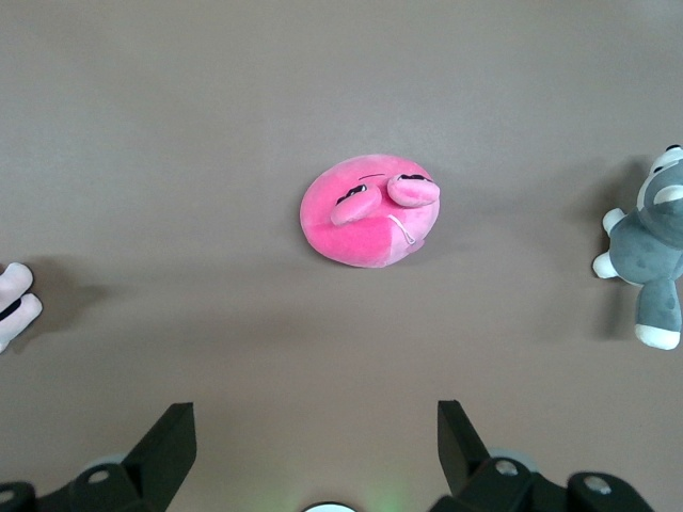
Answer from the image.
Range to the small pale pink-and-white puppy plush seen at (19, 306)? No need to be exact. Tell me briefly.
That's 24 inches.
Not the length, the width: how wide is the toy seen at (370, 208)? No need to be exact. Tell me briefly.
I'd put it at 7 inches.
